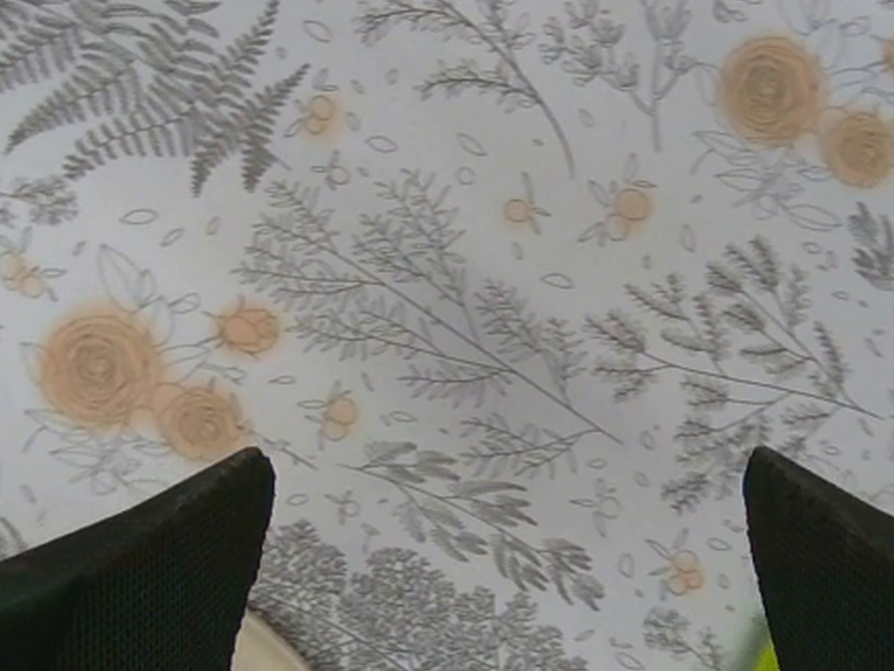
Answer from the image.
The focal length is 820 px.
Prompt: Which side of the image has the orange flower at (102, 362) in it, left or right?
[A] right
[B] left
Response: [B] left

Prompt: Is the orange flower at (102, 362) neither left of the centre nor in the exact middle of the photo?
[A] no
[B] yes
Response: [A] no

